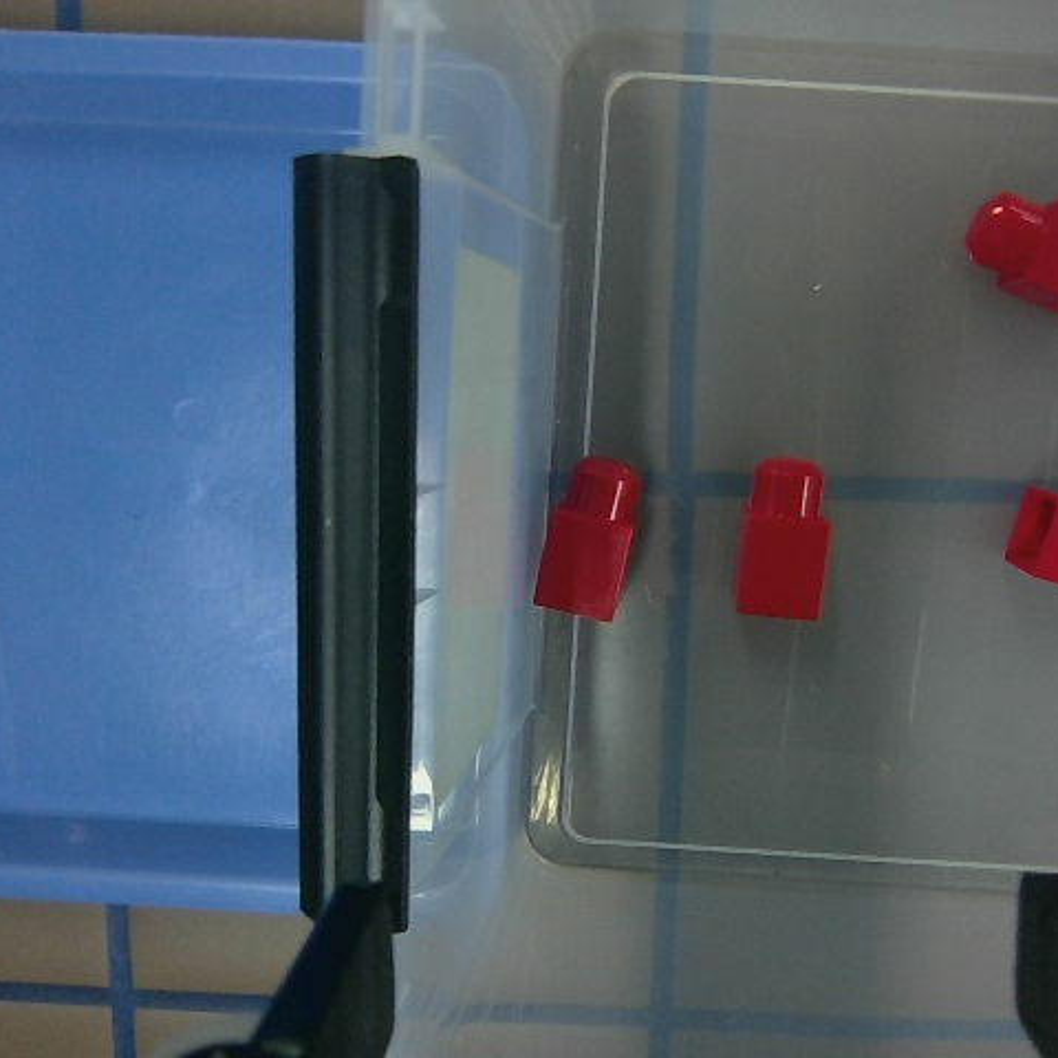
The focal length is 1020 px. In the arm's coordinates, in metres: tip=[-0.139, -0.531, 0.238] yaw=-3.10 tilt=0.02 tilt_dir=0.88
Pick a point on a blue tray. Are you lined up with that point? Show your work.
Blue tray: pixel (100, 463)
Spot straight below the gripper: (664, 594)
Gap right in the picture ≈ -0.224 m
Gap up in the picture ≈ 0.056 m
Picture right, in the arm's axes = (cos(yaw), sin(yaw)) = (cos(-3.10), sin(-3.10)) = (-0.999, -0.042)
Picture up, in the arm's axes = (-sin(yaw), cos(yaw)) = (0.042, -0.999)
Move = gap right × picture right + gap up × picture up = -0.224 × (-0.999, -0.042) + 0.056 × (0.042, -0.999) = (0.226, -0.047) m
New position = tip + move = (-0.139, -0.531) + (0.226, -0.047) = (0.087, -0.578) m
Distance to move = √(0.226² + (-0.047)²) = 0.231 m
Lined up (within 0.02 m)? 0.231 ≥ 0.02, so no
